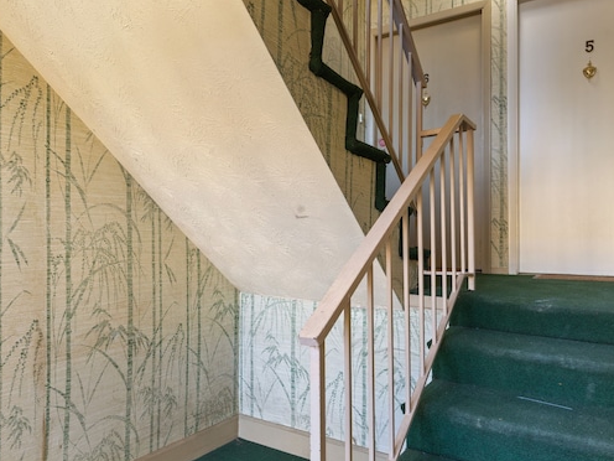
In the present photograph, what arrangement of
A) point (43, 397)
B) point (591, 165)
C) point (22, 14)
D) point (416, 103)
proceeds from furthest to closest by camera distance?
point (591, 165) > point (416, 103) > point (43, 397) > point (22, 14)

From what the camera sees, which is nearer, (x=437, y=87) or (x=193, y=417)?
(x=193, y=417)

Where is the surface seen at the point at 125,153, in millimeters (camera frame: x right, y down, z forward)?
(-763, -325, 1803)

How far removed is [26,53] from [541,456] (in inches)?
86.1

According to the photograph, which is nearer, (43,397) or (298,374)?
(43,397)

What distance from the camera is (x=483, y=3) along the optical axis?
288 cm

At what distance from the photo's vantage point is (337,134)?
1534 millimetres

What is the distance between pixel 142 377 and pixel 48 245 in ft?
2.49

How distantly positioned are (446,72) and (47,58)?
8.17 feet

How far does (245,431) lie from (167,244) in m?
1.24

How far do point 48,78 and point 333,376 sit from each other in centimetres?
187

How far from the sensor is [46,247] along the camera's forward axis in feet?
5.38

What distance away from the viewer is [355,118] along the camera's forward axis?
1605mm

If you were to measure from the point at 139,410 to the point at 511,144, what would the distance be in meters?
2.65

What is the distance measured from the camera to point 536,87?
9.10ft

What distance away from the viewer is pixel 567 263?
8.85 feet

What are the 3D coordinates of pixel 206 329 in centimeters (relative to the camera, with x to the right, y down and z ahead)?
(-55, 54, 235)

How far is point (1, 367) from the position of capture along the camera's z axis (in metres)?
1.52

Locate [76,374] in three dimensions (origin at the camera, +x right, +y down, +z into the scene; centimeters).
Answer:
(-95, 59, 175)

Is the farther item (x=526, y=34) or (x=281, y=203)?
(x=526, y=34)

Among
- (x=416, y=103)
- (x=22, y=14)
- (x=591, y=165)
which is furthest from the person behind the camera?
(x=591, y=165)

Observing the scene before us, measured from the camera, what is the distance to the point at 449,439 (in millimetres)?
1435

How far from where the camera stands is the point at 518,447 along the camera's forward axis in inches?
52.3
